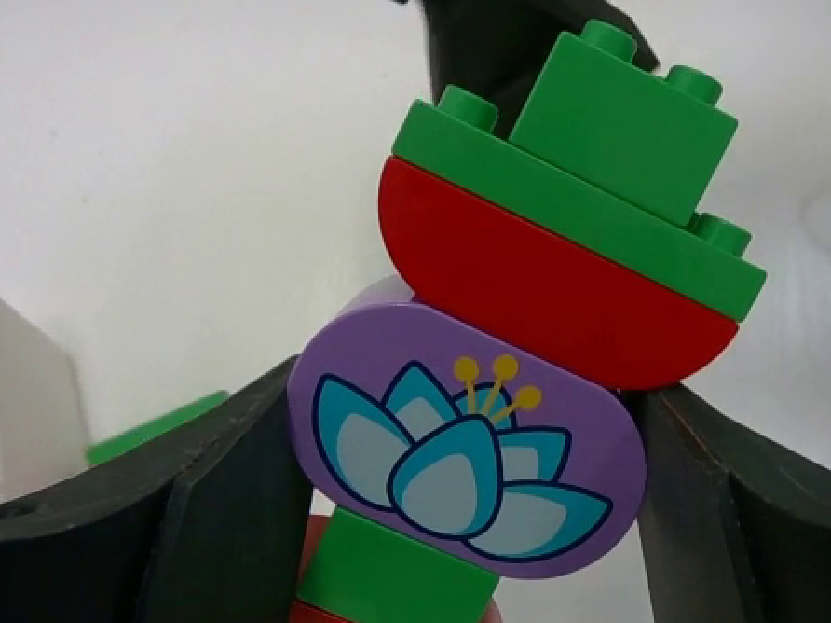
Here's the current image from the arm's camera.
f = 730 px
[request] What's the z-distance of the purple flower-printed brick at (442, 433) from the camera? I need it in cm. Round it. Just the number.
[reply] 12
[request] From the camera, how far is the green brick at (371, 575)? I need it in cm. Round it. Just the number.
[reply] 13
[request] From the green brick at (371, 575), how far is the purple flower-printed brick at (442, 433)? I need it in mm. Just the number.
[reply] 31
